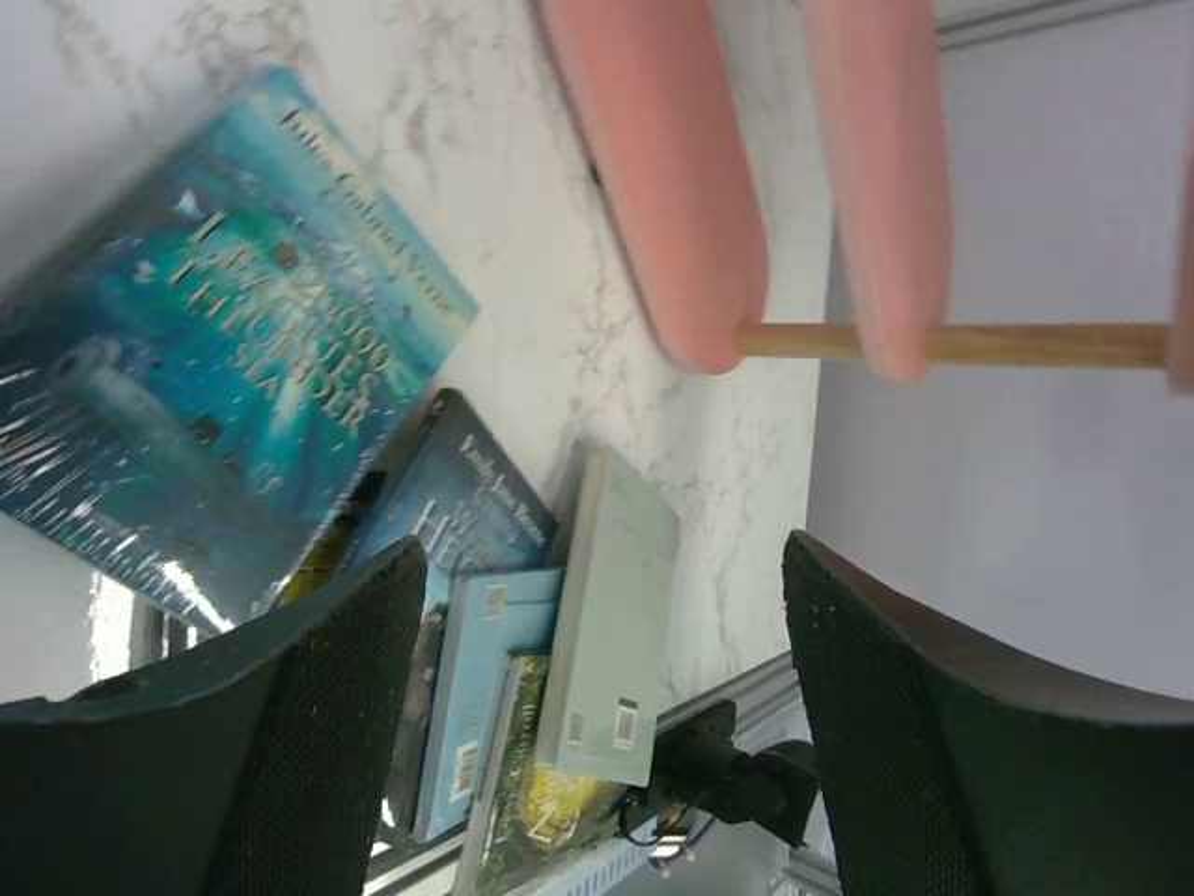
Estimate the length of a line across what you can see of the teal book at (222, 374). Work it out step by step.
Real size ~ 21.4 cm
Edges: (41, 535), (404, 213)
Size in pixels = sqrt((404 - 41)**2 + (535 - 213)**2) = 485 px
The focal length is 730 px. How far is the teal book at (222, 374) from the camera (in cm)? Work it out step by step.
Distance = focal length * real size / size in pixels = 730 * 21.4 / 485 = 32.2 cm
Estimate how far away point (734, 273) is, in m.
0.641
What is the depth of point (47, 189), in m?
0.284
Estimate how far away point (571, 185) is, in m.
0.514
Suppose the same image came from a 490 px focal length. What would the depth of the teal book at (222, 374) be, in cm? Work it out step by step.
Distance = focal length * real size / size in pixels = 490 * 21.4 / 485 = 21.6 cm
